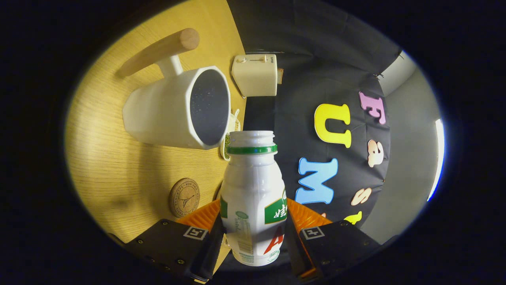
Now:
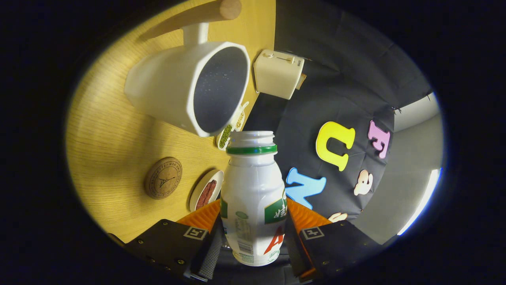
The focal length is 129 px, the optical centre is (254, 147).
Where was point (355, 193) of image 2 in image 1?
[371, 165]
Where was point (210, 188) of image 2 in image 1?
hidden
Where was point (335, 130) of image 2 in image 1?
[329, 110]
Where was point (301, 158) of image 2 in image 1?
[306, 146]
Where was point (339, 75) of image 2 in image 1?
[314, 58]
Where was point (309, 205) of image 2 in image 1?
[329, 190]
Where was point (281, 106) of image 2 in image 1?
[271, 104]
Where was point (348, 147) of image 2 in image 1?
[347, 123]
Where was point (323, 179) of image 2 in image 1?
[334, 160]
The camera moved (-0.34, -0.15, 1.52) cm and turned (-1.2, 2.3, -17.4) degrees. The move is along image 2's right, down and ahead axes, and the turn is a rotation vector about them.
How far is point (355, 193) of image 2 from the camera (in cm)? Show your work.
In image 1: (371, 165)
Lens distortion: too large to triangulate
Depth ~ 62.8 cm
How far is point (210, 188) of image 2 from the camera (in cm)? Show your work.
In image 1: hidden, so can't triangulate
Depth ~ 34.7 cm
